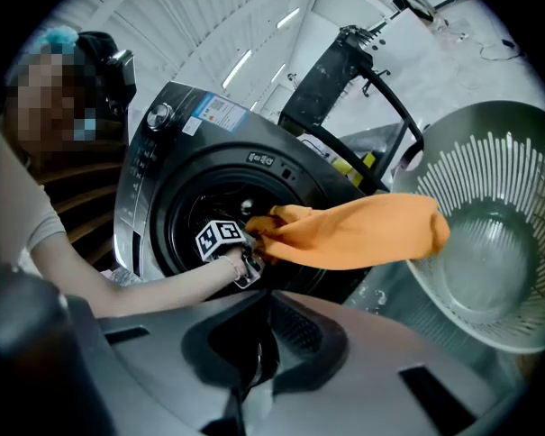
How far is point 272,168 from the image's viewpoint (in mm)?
291

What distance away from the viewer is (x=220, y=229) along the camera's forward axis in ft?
0.951

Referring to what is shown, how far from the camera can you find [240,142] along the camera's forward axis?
0.257 metres

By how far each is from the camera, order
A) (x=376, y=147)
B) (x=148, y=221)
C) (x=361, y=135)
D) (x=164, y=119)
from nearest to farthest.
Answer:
(x=164, y=119) → (x=148, y=221) → (x=376, y=147) → (x=361, y=135)

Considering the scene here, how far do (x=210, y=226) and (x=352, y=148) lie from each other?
1.023 metres

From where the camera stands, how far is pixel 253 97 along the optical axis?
11.122ft

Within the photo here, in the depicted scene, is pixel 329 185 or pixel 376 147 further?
pixel 376 147

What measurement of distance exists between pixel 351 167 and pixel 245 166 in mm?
562

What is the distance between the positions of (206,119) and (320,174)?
28.2 centimetres

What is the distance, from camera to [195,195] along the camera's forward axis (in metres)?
0.286

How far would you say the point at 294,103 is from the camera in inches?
15.74

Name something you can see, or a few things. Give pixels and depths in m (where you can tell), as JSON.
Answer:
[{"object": "orange garment", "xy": [351, 232]}, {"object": "washing machine", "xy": [177, 163], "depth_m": 0.247}, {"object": "pale green laundry basket", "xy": [495, 254]}]

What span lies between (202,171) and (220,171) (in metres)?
0.040

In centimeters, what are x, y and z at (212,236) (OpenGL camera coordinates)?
(-13.1, -4.0, -27.8)

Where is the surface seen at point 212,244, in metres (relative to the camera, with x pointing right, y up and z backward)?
(-0.129, -0.056, -0.272)

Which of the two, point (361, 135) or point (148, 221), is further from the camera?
point (361, 135)

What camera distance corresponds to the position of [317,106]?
1.332 ft

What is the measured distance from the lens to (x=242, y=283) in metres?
0.317
